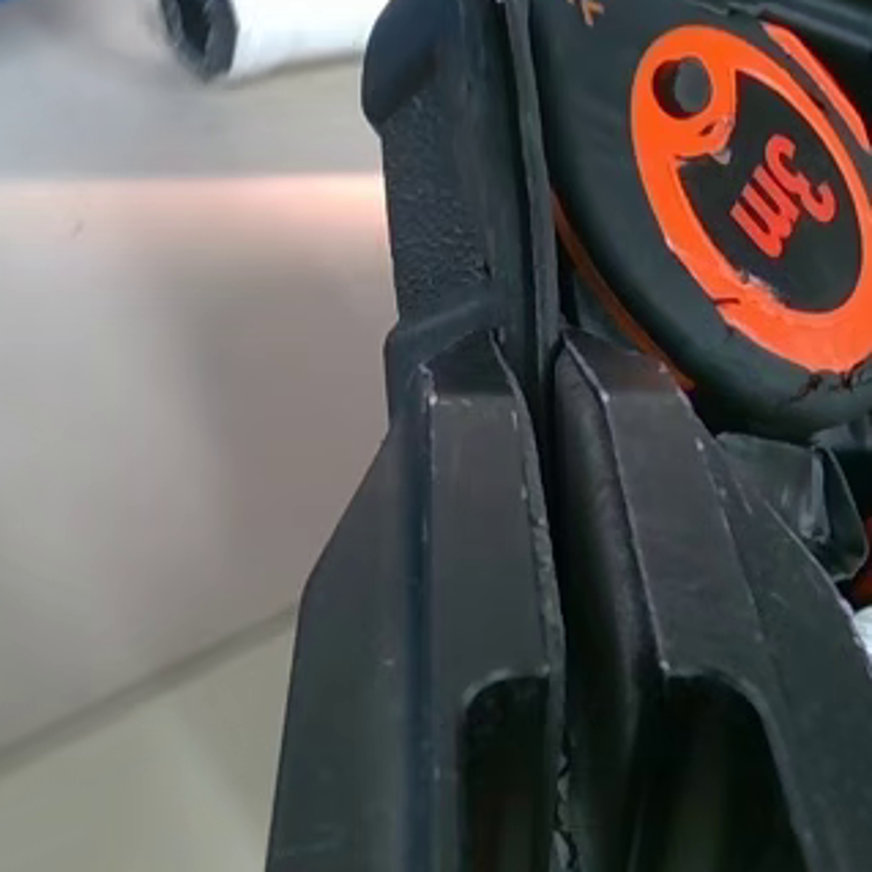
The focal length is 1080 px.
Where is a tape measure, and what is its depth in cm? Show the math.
Pixel: (728, 225)
Opposite edges: (695, 6), (762, 430)
Apparent span = √((762 − 695)² + (430 − 6)²) = 429 px
Physical span ≈ 5.1 cm
Depth = focal length × physical span / apparent span = 1080 × 5.1 / 429 = 12.8 cm
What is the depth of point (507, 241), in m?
0.10
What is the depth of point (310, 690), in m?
0.06
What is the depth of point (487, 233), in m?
0.10
